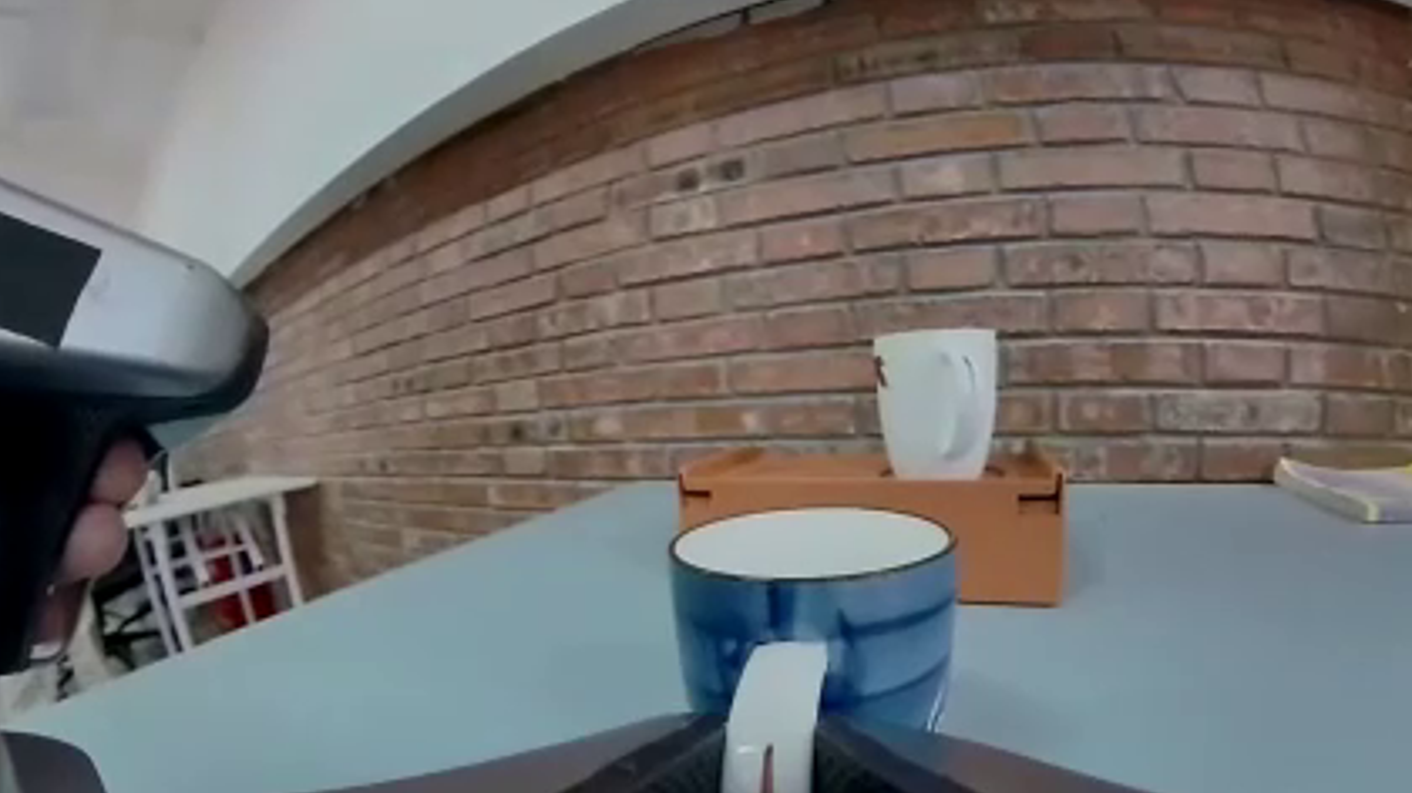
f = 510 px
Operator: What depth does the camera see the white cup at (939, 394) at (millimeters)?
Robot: 273 millimeters
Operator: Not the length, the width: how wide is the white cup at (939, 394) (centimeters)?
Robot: 6.8 centimeters
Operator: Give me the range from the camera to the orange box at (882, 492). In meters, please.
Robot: 0.284 meters
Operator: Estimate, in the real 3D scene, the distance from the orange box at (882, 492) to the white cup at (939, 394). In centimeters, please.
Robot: 6.4 centimeters
